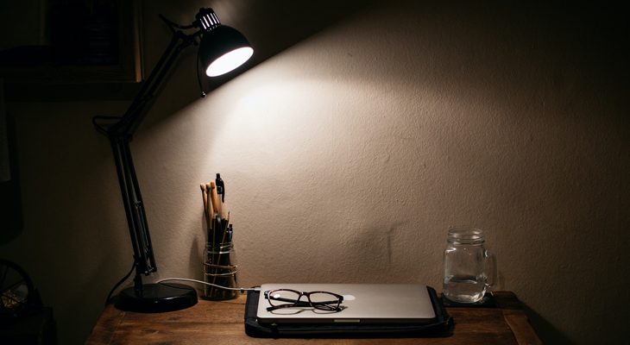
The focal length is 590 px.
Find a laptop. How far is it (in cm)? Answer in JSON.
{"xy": [353, 304], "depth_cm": 105.1}
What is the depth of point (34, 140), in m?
1.18
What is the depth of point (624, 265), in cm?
117.6
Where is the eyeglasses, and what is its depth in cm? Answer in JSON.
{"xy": [295, 301], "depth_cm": 106.0}
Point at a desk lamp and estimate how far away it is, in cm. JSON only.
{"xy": [214, 63], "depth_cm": 105.8}
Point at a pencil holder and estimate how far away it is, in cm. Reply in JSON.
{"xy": [220, 271], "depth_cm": 115.2}
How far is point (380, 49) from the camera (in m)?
1.17
